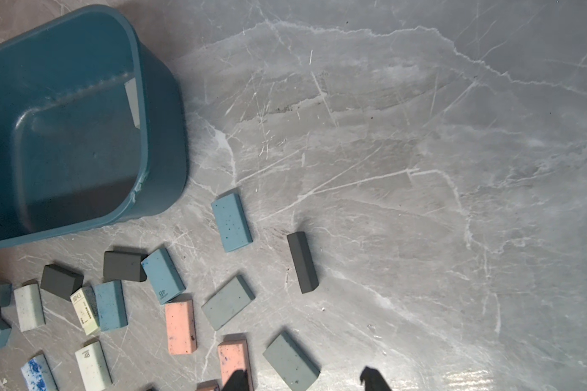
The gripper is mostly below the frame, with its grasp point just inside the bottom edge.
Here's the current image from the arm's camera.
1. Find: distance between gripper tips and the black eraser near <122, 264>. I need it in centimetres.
25.9 cm
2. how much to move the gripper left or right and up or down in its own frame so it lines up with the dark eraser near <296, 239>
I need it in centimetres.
left: 0.9 cm and down: 2.2 cm
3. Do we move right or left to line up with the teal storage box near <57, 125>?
left
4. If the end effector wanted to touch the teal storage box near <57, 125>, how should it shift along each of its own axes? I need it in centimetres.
left: 27.5 cm, up: 3.9 cm and forward: 25.9 cm
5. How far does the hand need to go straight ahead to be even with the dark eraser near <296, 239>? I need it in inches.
5.2 in
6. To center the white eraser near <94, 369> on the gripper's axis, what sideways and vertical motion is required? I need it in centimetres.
left: 21.5 cm and down: 16.2 cm
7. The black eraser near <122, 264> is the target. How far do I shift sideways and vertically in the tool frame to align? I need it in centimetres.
left: 18.3 cm and down: 7.0 cm
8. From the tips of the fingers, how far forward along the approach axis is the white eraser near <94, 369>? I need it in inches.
5.1 in
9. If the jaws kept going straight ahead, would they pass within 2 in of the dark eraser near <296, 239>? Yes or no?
yes
